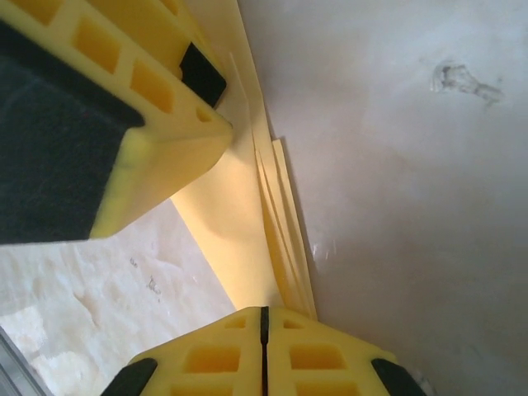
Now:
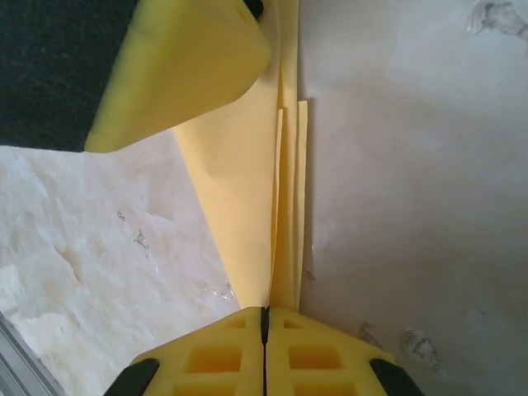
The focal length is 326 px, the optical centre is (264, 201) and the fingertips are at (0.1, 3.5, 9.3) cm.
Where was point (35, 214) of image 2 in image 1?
[55, 262]
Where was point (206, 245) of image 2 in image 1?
[213, 290]
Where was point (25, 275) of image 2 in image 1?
[47, 320]
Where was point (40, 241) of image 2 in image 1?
[59, 287]
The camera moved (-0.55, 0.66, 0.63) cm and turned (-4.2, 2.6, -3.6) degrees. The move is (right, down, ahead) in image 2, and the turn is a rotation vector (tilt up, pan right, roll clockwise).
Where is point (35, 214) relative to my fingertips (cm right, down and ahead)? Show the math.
Same point in image 1: (55, 262)
Lens distortion: small
Corrected for the turn = (55, 262) rotated by (4.2, -2.6, 3.6) degrees = (33, 225)
Shift in y = 225 - 214 = 11 px
Pixels from centre = 225 - 201 = 24 px
Depth = (focal length × move down - pixels from centre × move ahead) / shift = (326 × 0.66 - 24 × 0.63) / 11 = (215.16 - 15.12) / 11 = 200.04 / 11 = 18.2 cm
Right of the camera = (x - centre x) × depth / focal length = (35 - 264) × 18.2 / 326 = -12.8 cm
Down from the camera = (y - centre y) × depth / focal length = (214 - 201) × 18.2 / 326 = 0.7 cm
From the fingertips = (right, down, depth) - fingertips = (-12.8, 0.7, 18.2) - (0.1, 3.5, 9.3) = (-12.9, -2.8, 8.9) cm
Between the fingers? no
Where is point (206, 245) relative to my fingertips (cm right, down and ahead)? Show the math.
Same point in image 1: (213, 290)
Lens distortion: small
Corrected for the turn = (213, 290) rotated by (4.2, -2.6, 3.6) degrees = (194, 262)
Shift in y = 262 - 245 = 17 px
Pixels from centre = 262 - 201 = 61 px
Depth = (focal length × move down - pixels from centre × move ahead) / shift = (326 × 0.66 - 61 × 0.63) / 17 = (215.16 - 38.43) / 17 = 176.73 / 17 = 10.4 cm
Right of the camera = (x - centre x) × depth / focal length = (206 - 264) × 10.4 / 326 = -1.9 cm
Down from the camera = (y - centre y) × depth / focal length = (245 - 201) × 10.4 / 326 = 1.4 cm
From the fingertips = (right, down, depth) - fingertips = (-1.9, 1.4, 10.4) - (0.1, 3.5, 9.3) = (-2.0, -2.1, 1.1) cm
Between the fingers? no
